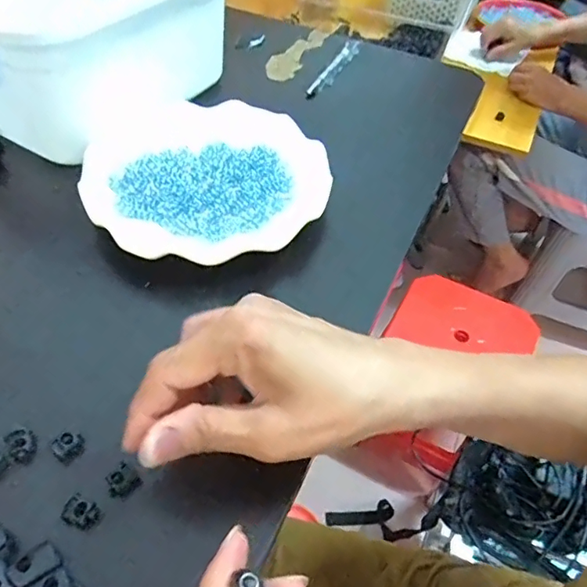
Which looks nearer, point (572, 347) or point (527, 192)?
point (527, 192)

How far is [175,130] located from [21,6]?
0.739ft

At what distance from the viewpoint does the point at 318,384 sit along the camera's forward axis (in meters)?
0.23

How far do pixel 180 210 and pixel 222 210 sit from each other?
30mm

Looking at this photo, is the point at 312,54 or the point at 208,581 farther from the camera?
the point at 312,54

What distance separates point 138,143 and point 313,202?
0.15 metres

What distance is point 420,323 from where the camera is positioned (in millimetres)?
928

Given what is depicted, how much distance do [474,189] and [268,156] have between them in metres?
0.80

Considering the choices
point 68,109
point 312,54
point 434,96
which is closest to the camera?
point 68,109

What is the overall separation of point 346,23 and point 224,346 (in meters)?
1.08

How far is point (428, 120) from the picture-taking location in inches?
27.72

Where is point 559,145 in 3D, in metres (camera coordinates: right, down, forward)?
(0.491, -0.273, 0.978)

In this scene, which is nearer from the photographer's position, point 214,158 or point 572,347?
point 214,158

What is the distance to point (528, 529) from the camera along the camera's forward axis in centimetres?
65.6

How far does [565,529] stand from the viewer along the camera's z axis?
0.65 m

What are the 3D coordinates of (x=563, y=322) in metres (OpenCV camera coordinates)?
(0.613, 0.065, 1.204)

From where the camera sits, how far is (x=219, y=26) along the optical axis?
496mm

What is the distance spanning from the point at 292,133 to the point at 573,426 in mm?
299

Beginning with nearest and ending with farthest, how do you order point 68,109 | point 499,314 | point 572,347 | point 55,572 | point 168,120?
point 55,572 < point 68,109 < point 168,120 < point 499,314 < point 572,347

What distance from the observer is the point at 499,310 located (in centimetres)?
94.3

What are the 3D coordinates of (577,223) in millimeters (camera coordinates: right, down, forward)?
(539, -133, 1006)

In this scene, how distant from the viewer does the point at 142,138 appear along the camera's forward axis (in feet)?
1.40

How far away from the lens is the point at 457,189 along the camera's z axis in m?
1.12
